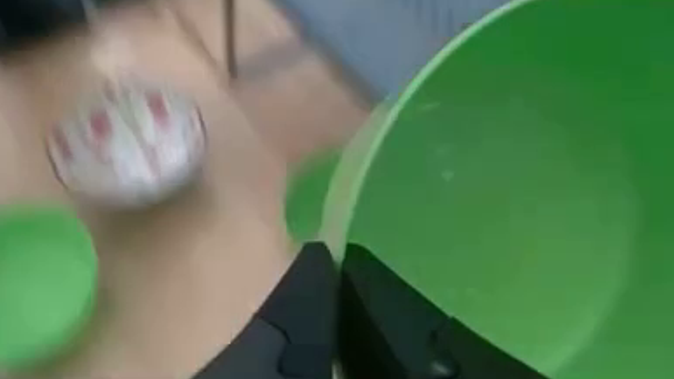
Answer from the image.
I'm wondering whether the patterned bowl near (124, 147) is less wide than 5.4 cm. nope
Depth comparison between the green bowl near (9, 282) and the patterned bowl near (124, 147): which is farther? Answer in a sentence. Depth comparison of the green bowl near (9, 282) and the patterned bowl near (124, 147): the farther is the patterned bowl.
